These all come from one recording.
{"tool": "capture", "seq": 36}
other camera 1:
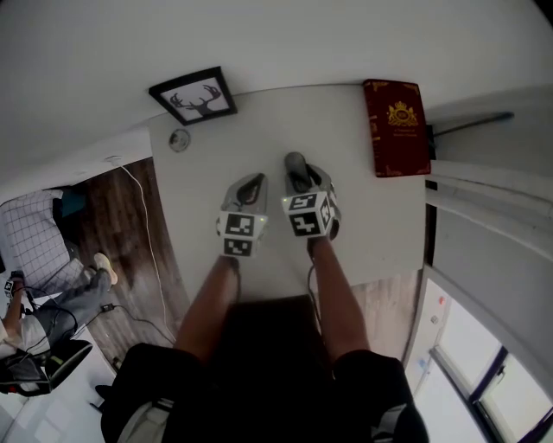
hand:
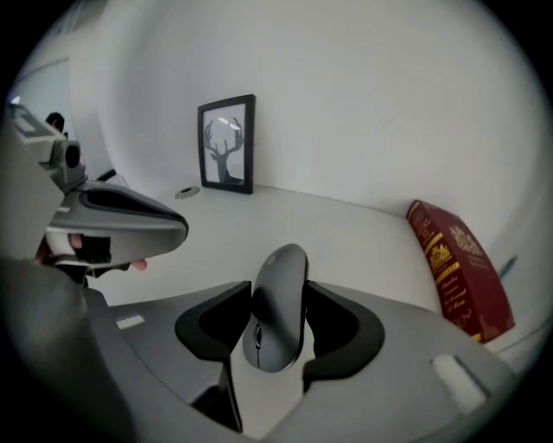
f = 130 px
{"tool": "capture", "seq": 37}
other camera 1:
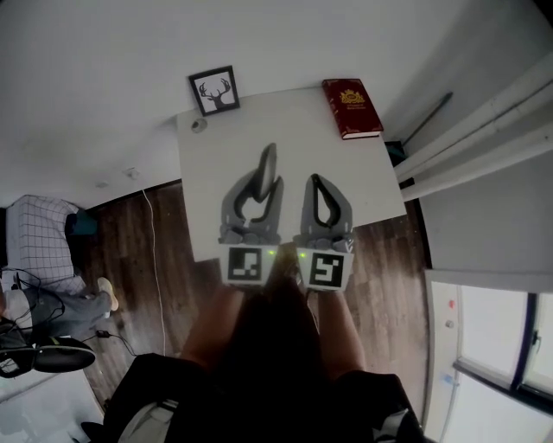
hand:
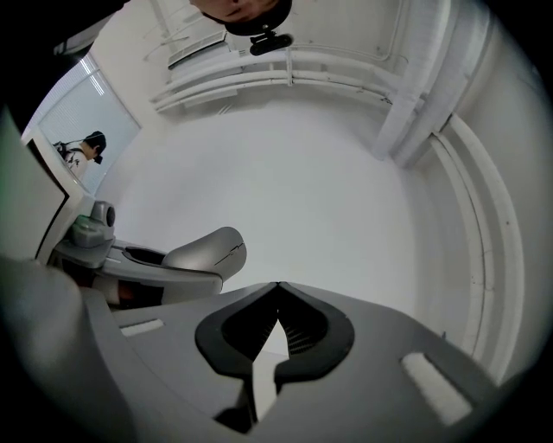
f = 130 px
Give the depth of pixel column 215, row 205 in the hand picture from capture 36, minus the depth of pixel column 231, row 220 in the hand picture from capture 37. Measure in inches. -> -17.3 in
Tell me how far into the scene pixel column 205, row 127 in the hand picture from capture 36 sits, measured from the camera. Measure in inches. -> 9.7 in
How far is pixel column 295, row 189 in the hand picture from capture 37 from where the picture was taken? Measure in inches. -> 28.6 in
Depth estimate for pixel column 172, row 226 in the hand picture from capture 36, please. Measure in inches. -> 3.4 in
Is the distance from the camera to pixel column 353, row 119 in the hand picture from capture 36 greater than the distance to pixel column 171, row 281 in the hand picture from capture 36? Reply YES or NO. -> YES
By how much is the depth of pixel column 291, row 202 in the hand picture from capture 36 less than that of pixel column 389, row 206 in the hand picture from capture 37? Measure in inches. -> 14.5 in
